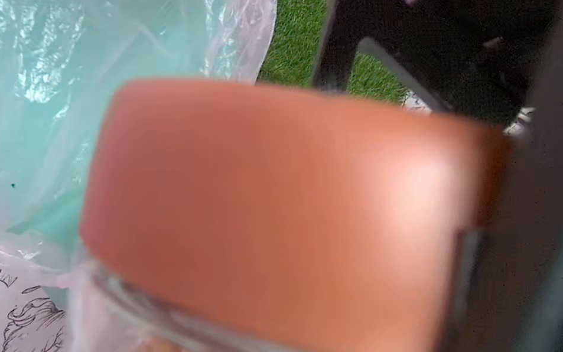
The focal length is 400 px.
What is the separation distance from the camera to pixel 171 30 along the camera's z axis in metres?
0.196

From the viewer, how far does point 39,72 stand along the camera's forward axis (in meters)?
0.161

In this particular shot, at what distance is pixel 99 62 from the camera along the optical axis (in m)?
0.174

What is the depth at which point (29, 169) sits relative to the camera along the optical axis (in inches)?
6.56

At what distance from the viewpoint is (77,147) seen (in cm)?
17.9

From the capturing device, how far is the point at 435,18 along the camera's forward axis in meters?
0.124

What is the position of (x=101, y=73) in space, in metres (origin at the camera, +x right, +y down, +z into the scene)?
(-0.079, -0.041, 0.177)

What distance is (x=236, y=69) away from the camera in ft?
0.793

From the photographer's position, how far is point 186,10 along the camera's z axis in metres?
0.198

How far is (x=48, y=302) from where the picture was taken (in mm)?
343
